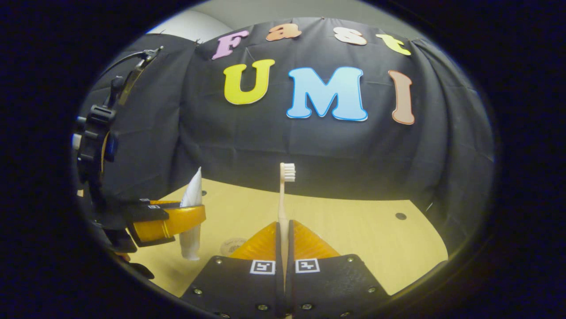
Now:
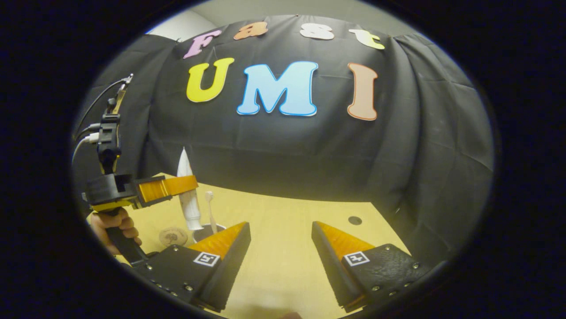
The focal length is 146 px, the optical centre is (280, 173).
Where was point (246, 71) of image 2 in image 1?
[290, 73]
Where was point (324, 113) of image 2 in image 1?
[373, 118]
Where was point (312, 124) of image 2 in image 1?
[363, 128]
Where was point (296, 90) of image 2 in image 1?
[346, 95]
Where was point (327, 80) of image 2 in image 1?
[372, 87]
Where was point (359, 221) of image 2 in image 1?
[404, 217]
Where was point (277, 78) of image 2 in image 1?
[325, 82]
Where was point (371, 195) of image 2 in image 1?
[409, 193]
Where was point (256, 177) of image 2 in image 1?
[310, 180]
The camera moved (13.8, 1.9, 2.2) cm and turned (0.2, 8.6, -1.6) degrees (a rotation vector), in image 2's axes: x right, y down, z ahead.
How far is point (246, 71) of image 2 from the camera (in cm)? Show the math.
Match in image 1: (290, 73)
Lens distortion: too large to triangulate
Estimated depth ≈ 49.2 cm
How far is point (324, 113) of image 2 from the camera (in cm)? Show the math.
Match in image 1: (373, 118)
Lens distortion: too large to triangulate
Estimated depth ≈ 49.6 cm
